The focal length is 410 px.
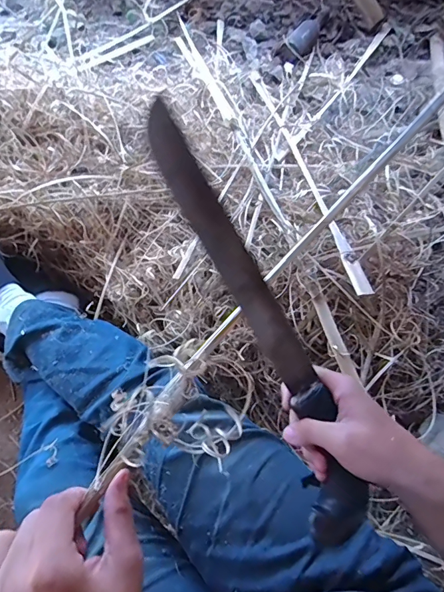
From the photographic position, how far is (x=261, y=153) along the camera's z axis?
0.97m

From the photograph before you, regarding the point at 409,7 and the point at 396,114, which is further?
the point at 409,7

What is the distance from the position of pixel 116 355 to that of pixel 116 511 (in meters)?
0.36

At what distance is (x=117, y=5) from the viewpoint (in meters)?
1.52

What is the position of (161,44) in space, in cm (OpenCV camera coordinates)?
(-20.3, -83.0, 140.8)

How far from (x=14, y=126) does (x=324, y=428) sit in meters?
0.87

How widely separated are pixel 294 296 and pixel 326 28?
49.58 inches

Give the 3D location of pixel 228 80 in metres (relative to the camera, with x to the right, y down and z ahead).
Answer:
(0.020, -0.634, 1.255)

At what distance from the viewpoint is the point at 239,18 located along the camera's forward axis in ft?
5.08

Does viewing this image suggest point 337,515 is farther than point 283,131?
No

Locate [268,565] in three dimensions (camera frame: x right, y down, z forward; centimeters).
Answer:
(5.0, 28.5, 42.5)

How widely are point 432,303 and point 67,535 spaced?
846 millimetres

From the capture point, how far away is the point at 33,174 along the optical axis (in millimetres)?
822

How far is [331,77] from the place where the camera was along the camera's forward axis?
128.7 cm

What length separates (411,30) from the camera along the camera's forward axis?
1544 millimetres

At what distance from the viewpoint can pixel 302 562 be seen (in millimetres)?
418

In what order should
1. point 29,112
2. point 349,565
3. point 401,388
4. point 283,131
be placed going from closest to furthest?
1. point 349,565
2. point 401,388
3. point 29,112
4. point 283,131

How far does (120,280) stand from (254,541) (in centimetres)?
50.5

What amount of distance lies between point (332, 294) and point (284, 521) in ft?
1.37

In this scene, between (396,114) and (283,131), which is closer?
(283,131)

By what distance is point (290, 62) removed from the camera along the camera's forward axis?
140.6cm

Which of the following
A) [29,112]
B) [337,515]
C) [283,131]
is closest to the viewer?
[337,515]

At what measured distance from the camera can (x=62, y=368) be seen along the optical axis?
606 millimetres
